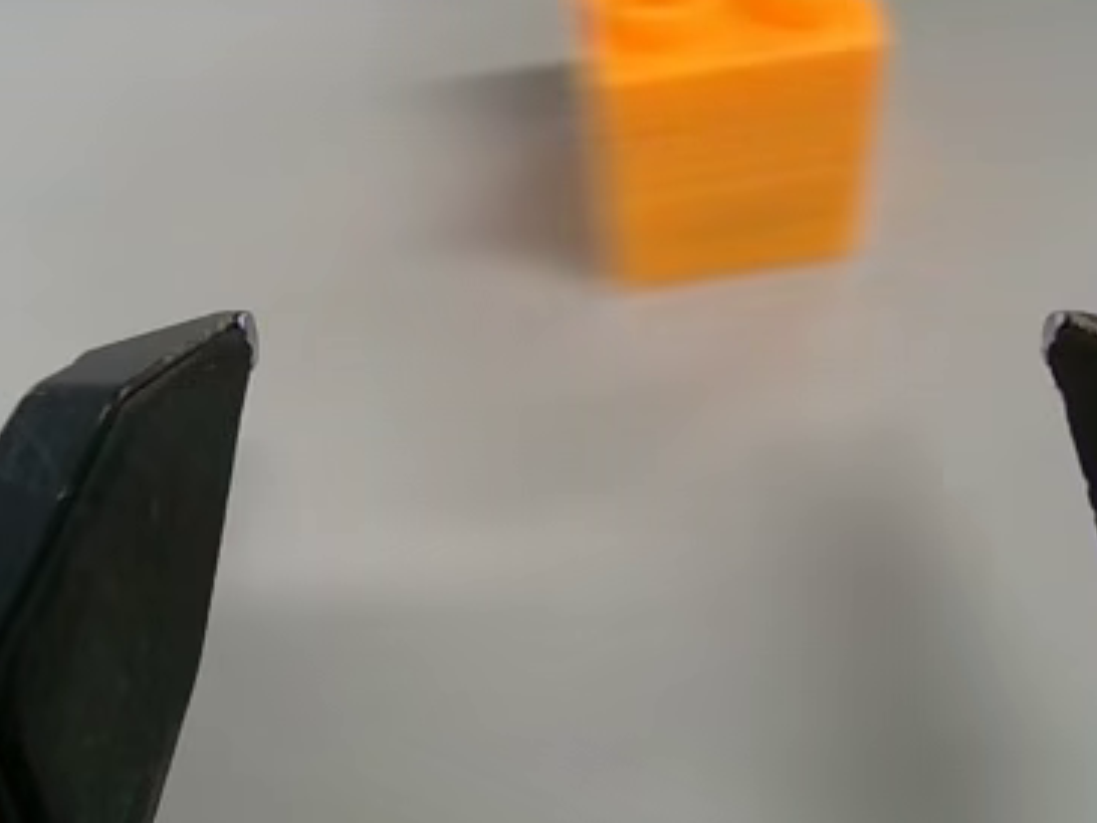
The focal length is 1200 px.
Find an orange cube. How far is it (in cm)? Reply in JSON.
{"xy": [733, 13], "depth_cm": 12.7}
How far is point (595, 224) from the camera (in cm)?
15.2
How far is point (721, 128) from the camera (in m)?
0.129
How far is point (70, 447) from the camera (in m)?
0.071
